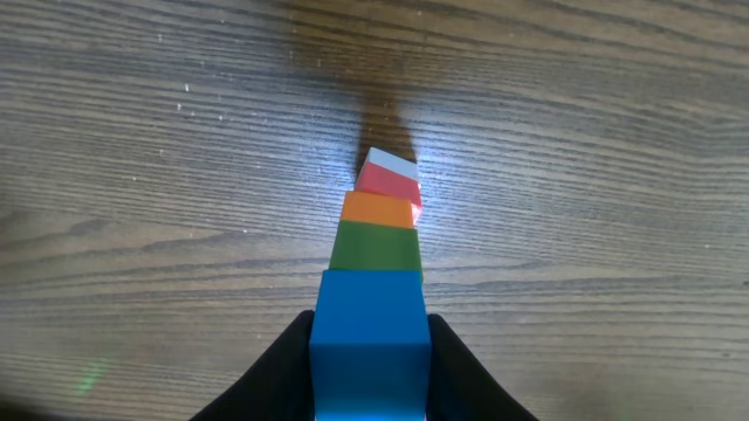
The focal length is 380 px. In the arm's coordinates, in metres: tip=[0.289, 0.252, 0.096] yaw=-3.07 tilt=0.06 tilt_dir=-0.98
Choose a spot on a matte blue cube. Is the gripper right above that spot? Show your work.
Matte blue cube: at (369, 333)
Going straight down, the gripper lands at: (373, 331)
Gap right in the image ≈ 0.000 m
Gap up in the image ≈ 0.012 m
Image right, in the arm's axes = (cos(yaw), sin(yaw)) = (cos(-3.07), sin(-3.07)) = (-0.997, -0.072)
Image up, in the arm's axes = (-sin(yaw), cos(yaw)) = (0.072, -0.997)
Move = gap right × image right + gap up × image up = 0.000 × (-0.997, -0.072) + 0.012 × (0.072, -0.997) = (0.001, -0.012) m
Goal = tip + move = (0.289, 0.252) + (0.001, -0.012) = (0.290, 0.240) m
Distance to move = √(0.001² + (-0.012)²) = 0.012 m
Lined up (within 0.02 m)? 0.012 < 0.02, so yes
